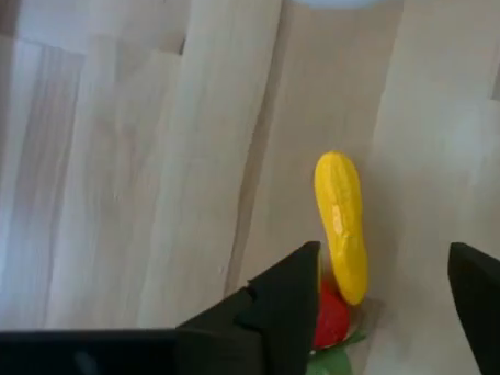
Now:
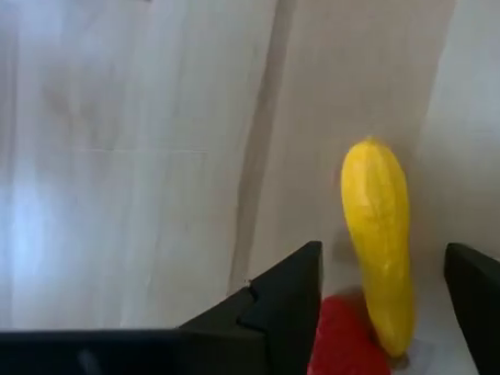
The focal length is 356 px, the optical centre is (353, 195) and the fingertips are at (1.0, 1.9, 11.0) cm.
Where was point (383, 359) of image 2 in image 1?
[345, 308]
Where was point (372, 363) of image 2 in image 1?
[337, 308]
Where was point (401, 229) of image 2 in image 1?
[357, 212]
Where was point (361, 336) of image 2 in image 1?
[329, 292]
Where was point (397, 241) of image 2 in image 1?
[353, 220]
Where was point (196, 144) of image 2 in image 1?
[210, 153]
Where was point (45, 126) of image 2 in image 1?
[95, 144]
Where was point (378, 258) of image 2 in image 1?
[339, 230]
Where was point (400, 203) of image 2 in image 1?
[355, 193]
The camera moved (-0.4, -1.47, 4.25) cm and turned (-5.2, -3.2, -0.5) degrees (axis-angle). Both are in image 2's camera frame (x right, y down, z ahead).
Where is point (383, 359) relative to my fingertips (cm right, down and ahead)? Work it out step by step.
In image 1: (345, 308)
Lens distortion: small
Corrected for the turn = (345, 308) rotated by (5.2, 3.2, 0.5) degrees = (364, 273)
Shift in y = 273 - 359 = -86 px
Pixels from centre = 273 - 195 = 78 px
Depth = (focal length × move down - pixels from centre × move ahead) / shift = (356 × (-1.47) - 78 × 4.25) / (-86) = (-523.32 - 331.5) / (-86) = -854.82 / (-86) = 9.9 cm
Right of the camera = (x - centre x) × depth / focal length = (383 - 353) × 9.9 / 356 = 0.8 cm
Down from the camera = (y - centre y) × depth / focal length = (359 - 195) × 9.9 / 356 = 4.6 cm
From the fingertips = (right, down, depth) - fingertips = (0.8, 4.6, 9.9) - (1.0, 1.9, 11.0) = (-0.2, 2.7, -1.1) cm
Between the fingers? no
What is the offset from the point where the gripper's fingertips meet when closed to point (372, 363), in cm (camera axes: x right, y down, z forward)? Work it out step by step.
In image 1: (337, 308)
Lens distortion: small
Corrected for the turn = (337, 308) rotated by (5.2, 3.2, 0.5) degrees = (356, 273)
Shift in y = 273 - 363 = -90 px
Pixels from centre = 273 - 195 = 78 px
Depth = (focal length × move down - pixels from centre × move ahead) / shift = (356 × (-1.47) - 78 × 4.25) / (-90) = (-523.32 - 331.5) / (-90) = -854.82 / (-90) = 9.5 cm
Right of the camera = (x - centre x) × depth / focal length = (372 - 353) × 9.5 / 356 = 0.5 cm
Down from the camera = (y - centre y) × depth / focal length = (363 - 195) × 9.5 / 356 = 4.5 cm
From the fingertips = (right, down, depth) - fingertips = (0.5, 4.5, 9.5) - (1.0, 1.9, 11.0) = (-0.5, 2.6, -1.5) cm
Between the fingers? no
